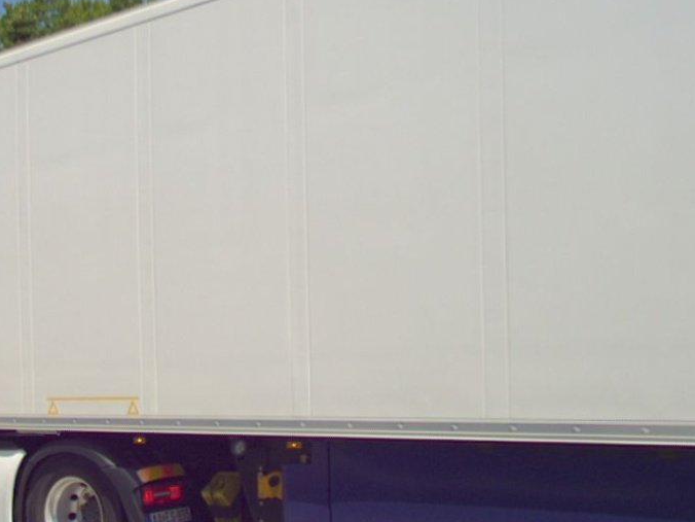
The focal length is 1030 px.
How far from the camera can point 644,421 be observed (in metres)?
5.44

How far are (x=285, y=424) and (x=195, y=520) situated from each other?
1.10 metres

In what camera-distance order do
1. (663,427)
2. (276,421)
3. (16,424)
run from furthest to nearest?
(16,424), (276,421), (663,427)

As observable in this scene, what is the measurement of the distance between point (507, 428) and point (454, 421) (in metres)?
0.28

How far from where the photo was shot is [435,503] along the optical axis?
7.87 m

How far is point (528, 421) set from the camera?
221 inches

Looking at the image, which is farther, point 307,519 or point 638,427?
point 307,519

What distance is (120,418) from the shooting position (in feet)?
23.0

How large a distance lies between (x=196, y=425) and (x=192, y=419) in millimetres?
51

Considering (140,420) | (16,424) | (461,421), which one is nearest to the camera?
(461,421)

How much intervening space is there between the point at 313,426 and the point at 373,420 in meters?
0.39

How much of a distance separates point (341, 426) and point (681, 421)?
69.9 inches

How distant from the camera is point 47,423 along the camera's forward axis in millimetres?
7245

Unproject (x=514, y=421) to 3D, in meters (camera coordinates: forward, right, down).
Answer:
(5.64, 0.85, 0.82)

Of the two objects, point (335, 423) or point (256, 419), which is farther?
point (256, 419)

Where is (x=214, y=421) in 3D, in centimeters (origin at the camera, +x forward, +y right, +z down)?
(653, -84, 99)

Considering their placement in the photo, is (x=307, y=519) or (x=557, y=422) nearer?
(x=557, y=422)

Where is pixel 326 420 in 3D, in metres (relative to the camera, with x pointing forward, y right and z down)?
(6.16, -0.13, 0.92)

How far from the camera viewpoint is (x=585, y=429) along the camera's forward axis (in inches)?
216

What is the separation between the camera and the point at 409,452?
8314mm

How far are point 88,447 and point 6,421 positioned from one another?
1.60 meters

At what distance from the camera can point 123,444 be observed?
8.98 meters

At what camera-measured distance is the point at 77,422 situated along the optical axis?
709 centimetres
